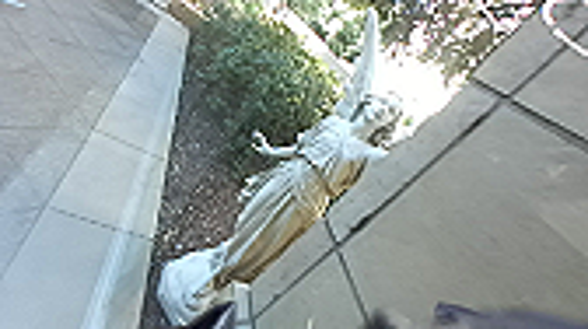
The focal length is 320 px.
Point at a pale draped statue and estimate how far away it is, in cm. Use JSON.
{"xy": [288, 194], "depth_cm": 106.7}
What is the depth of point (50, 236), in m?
1.245
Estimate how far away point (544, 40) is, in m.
0.489
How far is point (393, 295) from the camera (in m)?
0.509
